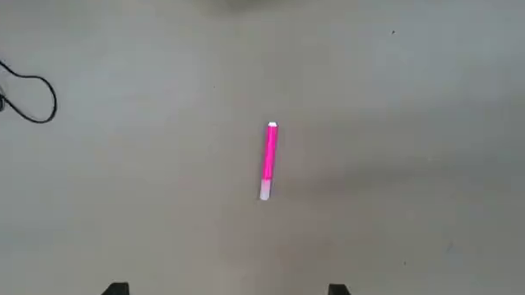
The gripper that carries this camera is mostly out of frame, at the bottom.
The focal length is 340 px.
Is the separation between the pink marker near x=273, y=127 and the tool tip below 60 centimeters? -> yep
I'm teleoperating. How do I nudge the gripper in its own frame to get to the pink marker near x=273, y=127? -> 4.2 centimeters to the right, 8.6 centimeters up, 41.1 centimeters forward
